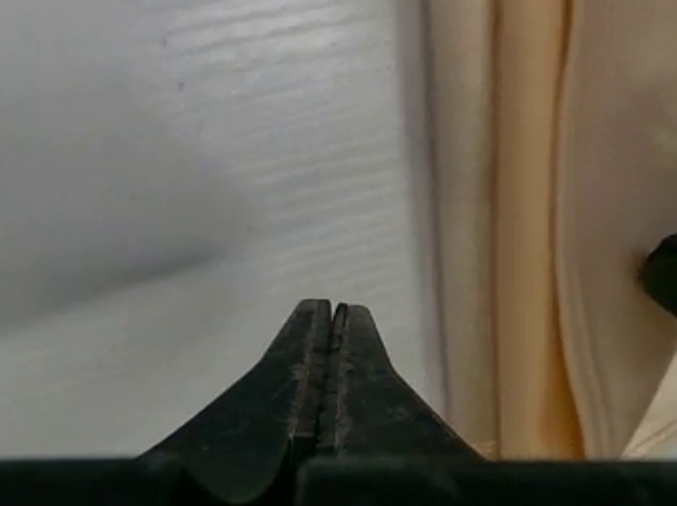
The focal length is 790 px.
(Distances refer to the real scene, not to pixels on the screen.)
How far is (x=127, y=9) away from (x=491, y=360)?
12.5 cm

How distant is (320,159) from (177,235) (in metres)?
0.03

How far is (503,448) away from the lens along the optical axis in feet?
0.70

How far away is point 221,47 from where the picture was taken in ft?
0.47

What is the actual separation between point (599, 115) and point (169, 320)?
10.5cm

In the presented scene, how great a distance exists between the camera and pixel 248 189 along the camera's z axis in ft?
0.53

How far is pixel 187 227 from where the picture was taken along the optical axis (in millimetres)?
161

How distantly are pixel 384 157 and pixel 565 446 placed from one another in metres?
0.10

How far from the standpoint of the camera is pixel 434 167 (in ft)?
0.58

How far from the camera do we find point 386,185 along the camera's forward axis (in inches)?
6.94

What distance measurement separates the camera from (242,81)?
15.0 centimetres

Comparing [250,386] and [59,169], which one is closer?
[250,386]

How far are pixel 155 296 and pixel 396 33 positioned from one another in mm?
74

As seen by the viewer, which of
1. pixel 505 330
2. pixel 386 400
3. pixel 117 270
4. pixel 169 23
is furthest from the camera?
pixel 505 330

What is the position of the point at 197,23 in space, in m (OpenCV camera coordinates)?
(-0.025, -0.041, 0.141)

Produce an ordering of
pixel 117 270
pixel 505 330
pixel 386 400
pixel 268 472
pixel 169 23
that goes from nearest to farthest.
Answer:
pixel 268 472, pixel 386 400, pixel 169 23, pixel 117 270, pixel 505 330

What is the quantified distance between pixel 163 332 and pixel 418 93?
0.07 m

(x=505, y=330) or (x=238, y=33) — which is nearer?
(x=238, y=33)

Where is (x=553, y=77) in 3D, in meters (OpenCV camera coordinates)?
(0.046, -0.037, 0.164)

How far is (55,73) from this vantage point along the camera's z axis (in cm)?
13.5

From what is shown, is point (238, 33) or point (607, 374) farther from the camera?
point (607, 374)

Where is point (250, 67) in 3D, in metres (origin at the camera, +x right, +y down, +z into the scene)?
(-0.017, -0.035, 0.149)

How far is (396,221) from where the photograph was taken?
7.18 inches
